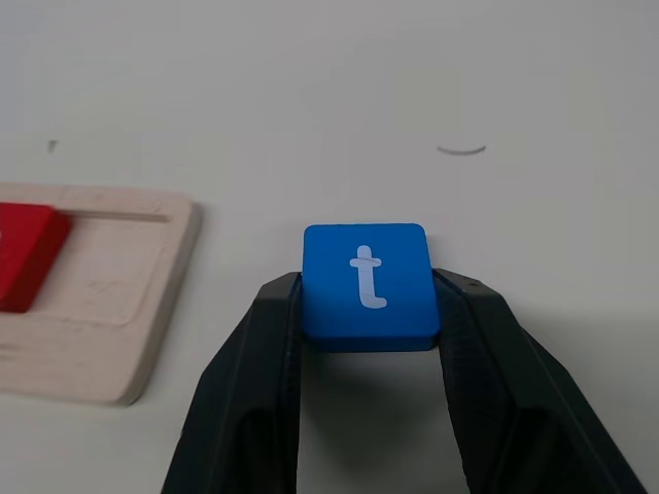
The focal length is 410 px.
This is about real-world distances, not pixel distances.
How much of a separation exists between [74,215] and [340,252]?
8.7cm

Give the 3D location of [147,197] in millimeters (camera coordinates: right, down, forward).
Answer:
(-55, -16, 127)

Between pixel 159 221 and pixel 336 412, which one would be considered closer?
pixel 336 412

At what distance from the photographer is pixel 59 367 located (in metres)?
0.100

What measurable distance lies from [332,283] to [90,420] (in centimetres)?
6.7

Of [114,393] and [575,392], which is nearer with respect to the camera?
[575,392]

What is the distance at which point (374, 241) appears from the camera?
0.100m

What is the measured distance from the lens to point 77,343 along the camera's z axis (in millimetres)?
103

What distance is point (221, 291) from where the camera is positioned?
4.40 inches

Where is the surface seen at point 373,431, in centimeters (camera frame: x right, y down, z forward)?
(1.1, 4.2, 9.2)

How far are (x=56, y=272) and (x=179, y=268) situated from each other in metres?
0.036

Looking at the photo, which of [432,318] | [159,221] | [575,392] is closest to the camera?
[575,392]

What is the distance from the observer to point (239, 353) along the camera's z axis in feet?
0.223

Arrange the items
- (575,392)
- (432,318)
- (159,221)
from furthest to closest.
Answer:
(159,221), (432,318), (575,392)

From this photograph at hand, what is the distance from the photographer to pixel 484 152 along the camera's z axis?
0.445ft

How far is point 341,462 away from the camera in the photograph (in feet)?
0.287

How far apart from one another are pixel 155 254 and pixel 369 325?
65 millimetres

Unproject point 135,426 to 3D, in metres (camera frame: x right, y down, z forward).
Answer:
(-0.044, 0.042, 0.095)

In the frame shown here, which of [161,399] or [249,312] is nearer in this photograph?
[249,312]

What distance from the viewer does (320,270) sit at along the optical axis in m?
0.096

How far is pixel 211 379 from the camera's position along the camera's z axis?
0.212ft

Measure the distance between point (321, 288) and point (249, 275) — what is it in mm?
29

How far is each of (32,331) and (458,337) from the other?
0.345 feet
